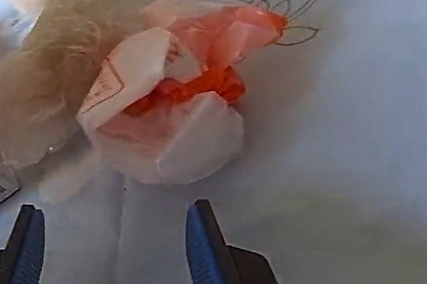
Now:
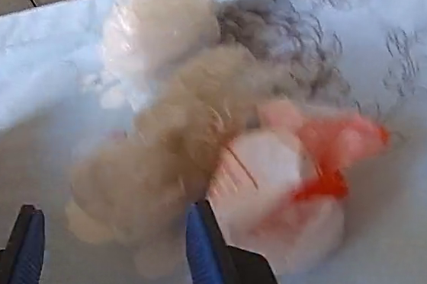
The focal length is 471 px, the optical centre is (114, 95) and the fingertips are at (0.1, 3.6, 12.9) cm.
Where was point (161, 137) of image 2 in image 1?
[35, 55]
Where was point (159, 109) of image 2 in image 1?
[38, 29]
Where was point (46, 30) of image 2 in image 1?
out of view
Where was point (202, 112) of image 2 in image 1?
[78, 24]
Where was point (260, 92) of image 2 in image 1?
out of view
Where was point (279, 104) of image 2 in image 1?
[158, 4]
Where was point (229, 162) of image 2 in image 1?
[103, 70]
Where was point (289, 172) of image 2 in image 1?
[154, 67]
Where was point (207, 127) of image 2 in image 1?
[83, 38]
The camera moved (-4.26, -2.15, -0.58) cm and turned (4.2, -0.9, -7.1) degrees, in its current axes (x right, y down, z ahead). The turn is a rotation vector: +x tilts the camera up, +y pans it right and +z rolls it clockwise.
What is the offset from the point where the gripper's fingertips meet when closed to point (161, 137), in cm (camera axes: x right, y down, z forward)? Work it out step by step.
Same point in image 1: (35, 55)
Lens distortion: small
Corrected for the turn = (35, 55) rotated by (-4.2, 0.9, 7.1) degrees = (46, 81)
Shift in x = 46 - 161 = -115 px
Pixels from centre = 46 - 114 = -68 px
Depth = (focal length × move right - pixels from centre × move ahead) / shift = (471 × (-4.26) - (-68) × (-0.58)) / (-115) = (-2006.46 - 39.44) / (-115) = -2045.9 / (-115) = 17.8 cm
Right of the camera = (x - centre x) × depth / focal length = (161 - 114) × 17.8 / 471 = 1.8 cm
Down from the camera = (y - centre y) × depth / focal length = (137 - 95) × 17.8 / 471 = 1.6 cm
Offset = (right, down, depth) - fingertips = (1.8, 1.6, 17.8) - (0.1, 3.6, 12.9) = (1.7, -2.0, 4.9) cm
Between the fingers? no
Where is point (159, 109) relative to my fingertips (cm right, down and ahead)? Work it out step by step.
Same point in image 1: (38, 29)
Lens distortion: small
Corrected for the turn = (38, 29) rotated by (-4.2, 0.9, 7.1) degrees = (53, 56)
Shift in x = 53 - 159 = -106 px
Pixels from centre = 53 - 114 = -61 px
Depth = (focal length × move right - pixels from centre × move ahead) / shift = (471 × (-4.26) - (-61) × (-0.58)) / (-106) = (-2006.46 - 35.38) / (-106) = -2041.84 / (-106) = 19.3 cm
Right of the camera = (x - centre x) × depth / focal length = (159 - 114) × 19.3 / 471 = 1.8 cm
Down from the camera = (y - centre y) × depth / focal length = (109 - 95) × 19.3 / 471 = 0.6 cm
Offset = (right, down, depth) - fingertips = (1.8, 0.6, 19.3) - (0.1, 3.6, 12.9) = (1.7, -3.0, 6.4) cm
Between the fingers? no
